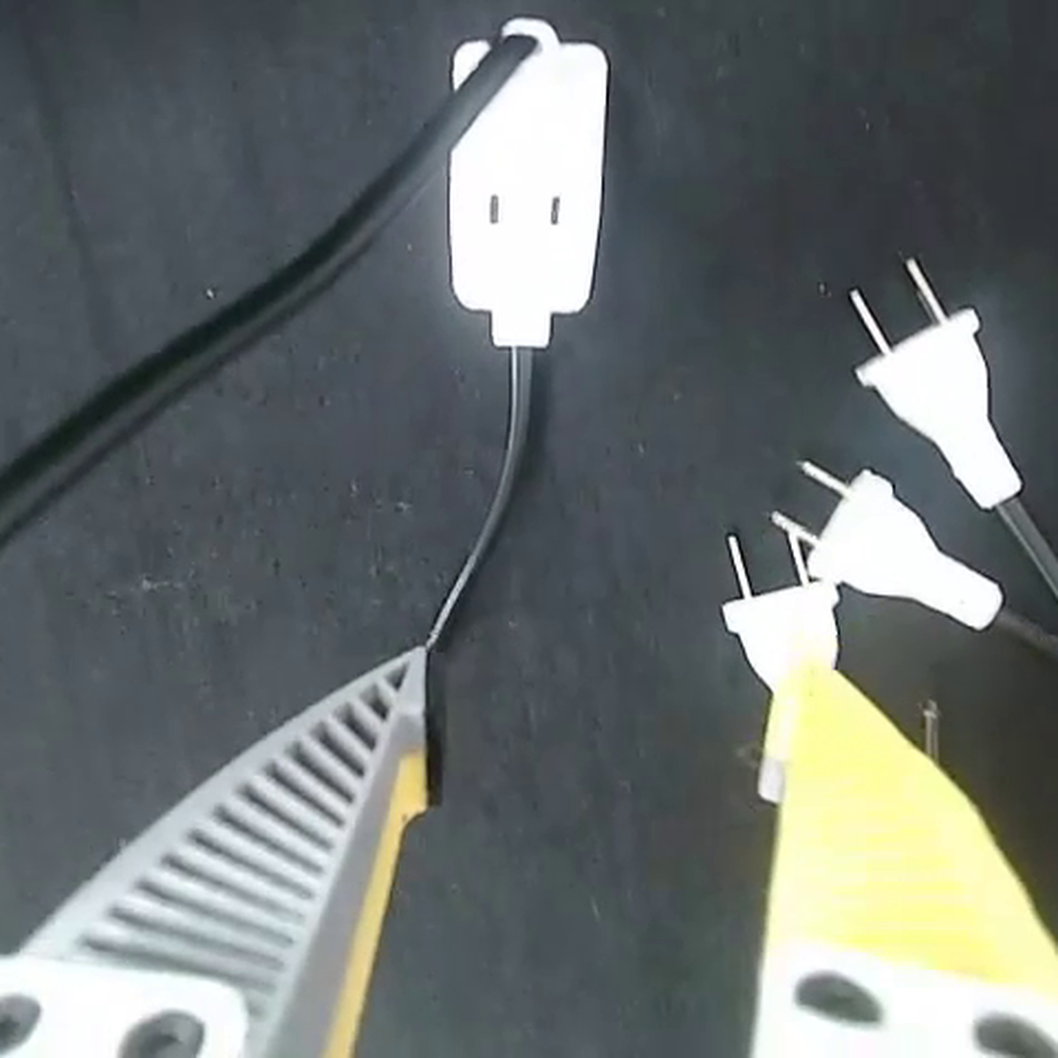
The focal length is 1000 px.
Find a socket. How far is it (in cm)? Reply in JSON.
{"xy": [525, 190], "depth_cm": 18.8}
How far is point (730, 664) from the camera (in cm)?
22.5
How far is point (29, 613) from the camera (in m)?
0.230
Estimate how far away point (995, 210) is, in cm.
20.2
